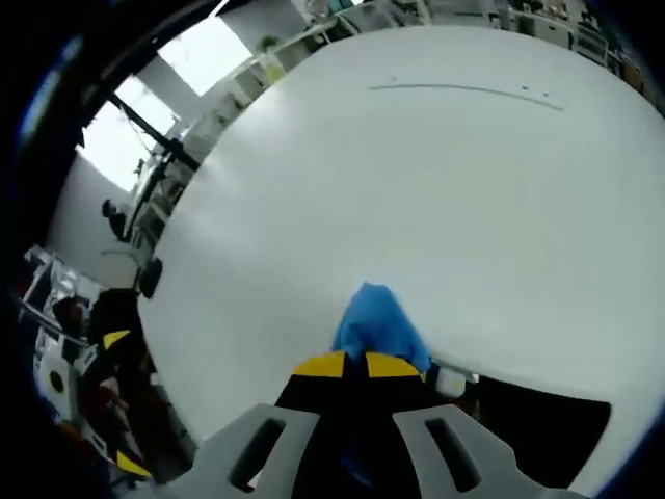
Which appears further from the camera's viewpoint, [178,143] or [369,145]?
[178,143]

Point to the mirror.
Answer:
[540, 416]

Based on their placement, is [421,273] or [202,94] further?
[202,94]

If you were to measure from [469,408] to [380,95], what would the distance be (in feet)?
1.196

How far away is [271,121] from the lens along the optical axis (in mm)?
370

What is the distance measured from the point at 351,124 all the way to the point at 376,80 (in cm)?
14.3

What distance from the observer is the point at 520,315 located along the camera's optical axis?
0.103 m

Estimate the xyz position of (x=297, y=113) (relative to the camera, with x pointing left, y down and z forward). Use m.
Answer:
(0.084, -0.255, 0.332)

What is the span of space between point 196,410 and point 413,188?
350mm

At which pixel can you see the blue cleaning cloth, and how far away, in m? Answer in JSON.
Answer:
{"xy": [374, 324], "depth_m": 0.118}

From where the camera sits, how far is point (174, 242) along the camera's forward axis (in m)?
0.359

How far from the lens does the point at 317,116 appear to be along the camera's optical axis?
293 mm

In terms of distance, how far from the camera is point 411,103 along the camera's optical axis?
0.222 meters

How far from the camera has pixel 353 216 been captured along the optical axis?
185 millimetres

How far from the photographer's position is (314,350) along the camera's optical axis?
0.499 feet

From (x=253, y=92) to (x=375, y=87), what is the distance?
4.582m

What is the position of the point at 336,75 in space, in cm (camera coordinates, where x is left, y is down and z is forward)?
(1.7, -39.5, 36.4)

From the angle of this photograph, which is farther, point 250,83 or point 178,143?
point 250,83

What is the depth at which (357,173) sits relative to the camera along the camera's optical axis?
0.671 ft
